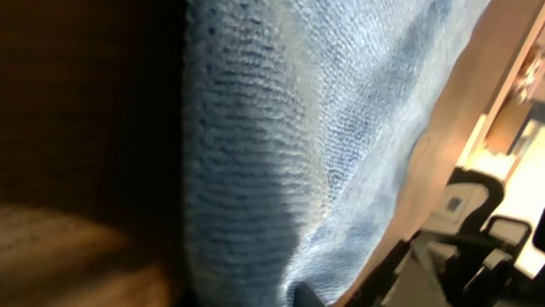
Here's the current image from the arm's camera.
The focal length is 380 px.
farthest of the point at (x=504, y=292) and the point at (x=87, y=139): the point at (x=504, y=292)
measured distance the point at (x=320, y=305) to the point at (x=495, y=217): 1927 millimeters
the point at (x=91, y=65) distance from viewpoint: 60 millimeters
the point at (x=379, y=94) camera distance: 170 millimeters
